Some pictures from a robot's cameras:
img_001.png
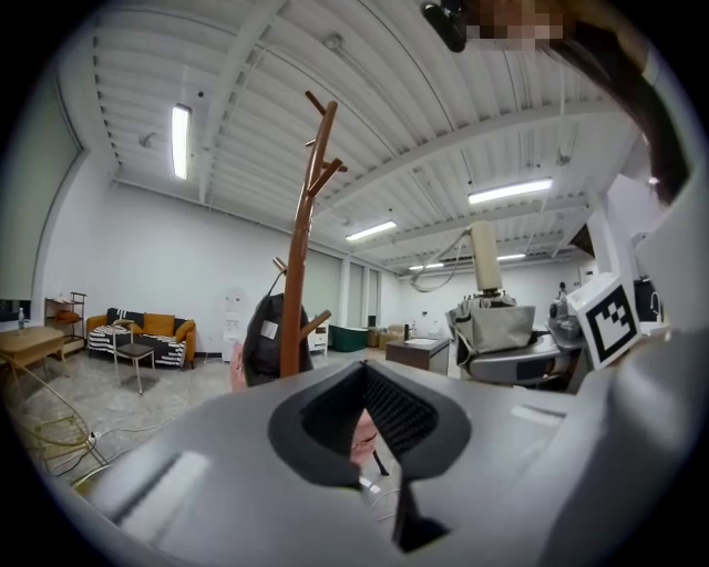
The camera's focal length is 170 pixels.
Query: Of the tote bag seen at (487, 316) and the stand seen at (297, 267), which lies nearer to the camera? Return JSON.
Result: {"estimate": "tote bag"}
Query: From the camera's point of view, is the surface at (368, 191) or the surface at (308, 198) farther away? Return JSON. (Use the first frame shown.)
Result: {"estimate": "surface at (368, 191)"}
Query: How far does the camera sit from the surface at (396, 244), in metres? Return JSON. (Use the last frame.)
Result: {"estimate_m": 3.86}
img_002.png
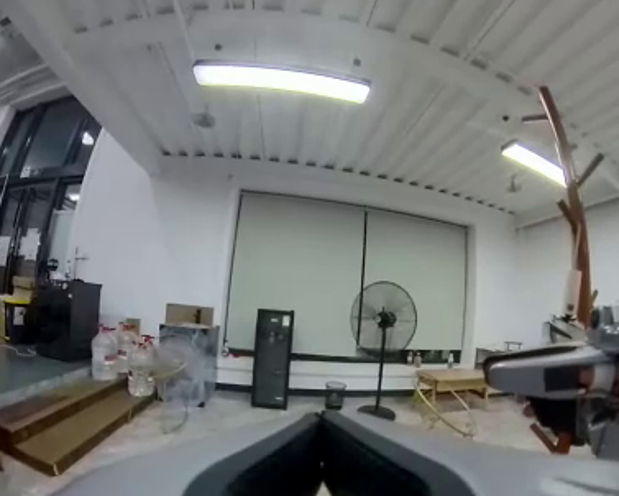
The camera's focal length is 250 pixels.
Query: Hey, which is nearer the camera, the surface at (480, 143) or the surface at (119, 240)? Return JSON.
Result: {"estimate": "surface at (480, 143)"}
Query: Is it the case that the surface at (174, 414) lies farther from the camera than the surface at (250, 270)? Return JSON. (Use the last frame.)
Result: {"estimate": false}
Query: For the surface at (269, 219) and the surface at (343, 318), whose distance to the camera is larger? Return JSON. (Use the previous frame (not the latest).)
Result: {"estimate": "surface at (343, 318)"}
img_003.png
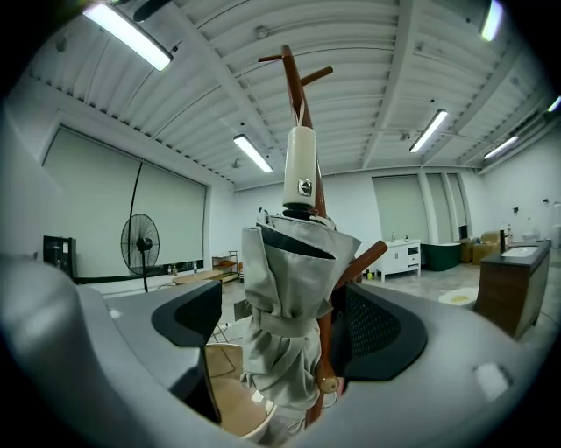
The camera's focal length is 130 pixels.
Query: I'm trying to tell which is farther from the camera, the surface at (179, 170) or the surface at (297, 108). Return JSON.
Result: {"estimate": "surface at (179, 170)"}
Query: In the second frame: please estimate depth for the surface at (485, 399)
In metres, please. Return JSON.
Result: {"estimate_m": 2.33}
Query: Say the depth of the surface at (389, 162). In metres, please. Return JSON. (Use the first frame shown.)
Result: {"estimate_m": 1.76}
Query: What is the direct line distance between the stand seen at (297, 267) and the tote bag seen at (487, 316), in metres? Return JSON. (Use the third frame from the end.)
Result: {"estimate_m": 0.29}
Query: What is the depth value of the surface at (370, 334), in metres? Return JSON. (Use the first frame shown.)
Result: {"estimate_m": 4.41}
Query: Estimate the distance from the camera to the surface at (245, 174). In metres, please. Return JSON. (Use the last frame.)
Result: {"estimate_m": 3.42}
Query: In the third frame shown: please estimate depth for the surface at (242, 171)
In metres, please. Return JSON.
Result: {"estimate_m": 3.23}
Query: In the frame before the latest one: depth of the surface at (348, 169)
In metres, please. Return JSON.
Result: {"estimate_m": 3.14}
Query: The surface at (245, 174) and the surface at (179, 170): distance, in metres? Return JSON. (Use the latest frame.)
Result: {"estimate_m": 1.66}
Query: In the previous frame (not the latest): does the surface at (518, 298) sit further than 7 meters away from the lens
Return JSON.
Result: {"estimate": false}
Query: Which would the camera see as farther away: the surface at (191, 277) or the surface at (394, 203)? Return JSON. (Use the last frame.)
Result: {"estimate": "surface at (394, 203)"}
